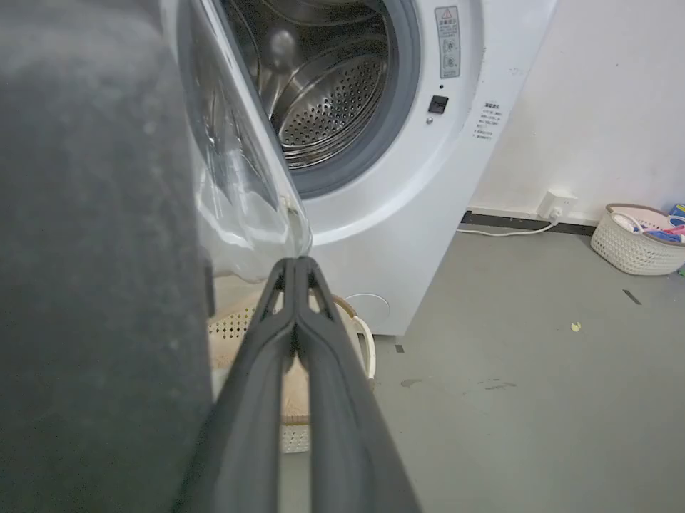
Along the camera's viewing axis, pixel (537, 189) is 123 centimeters out.
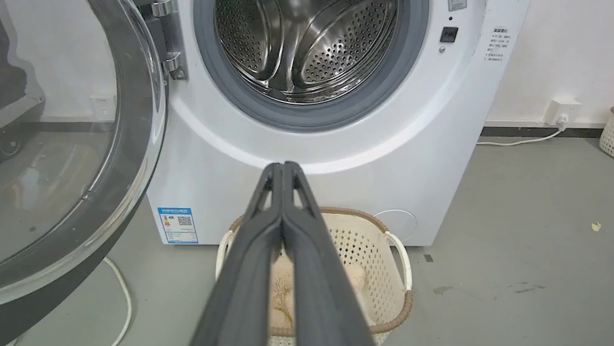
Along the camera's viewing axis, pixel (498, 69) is 46 centimeters out.
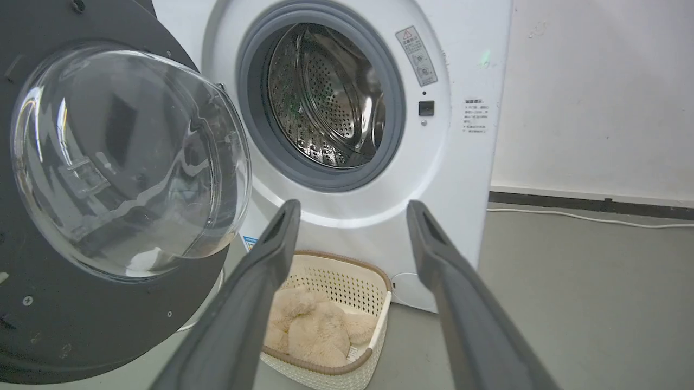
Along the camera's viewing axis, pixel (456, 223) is 46 centimeters out.
